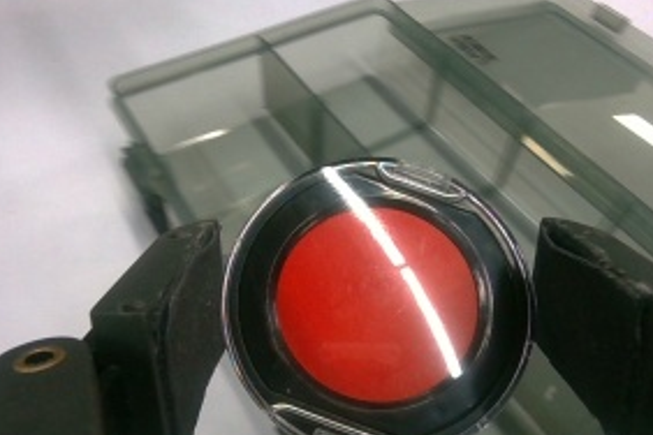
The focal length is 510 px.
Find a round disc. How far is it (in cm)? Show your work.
Location: (380, 306)
Edges: (315, 378), (437, 229)
Size in pixels = sqrt((437 - 315)^2 + (378 - 229)^2) = 193 px
Real size ≈ 3.4 cm
Depth = focal length * real size / size in pixels = 510 * 3.4 / 193 = 9.0 cm
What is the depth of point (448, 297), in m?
0.09
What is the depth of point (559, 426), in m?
0.16
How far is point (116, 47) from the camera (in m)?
0.27
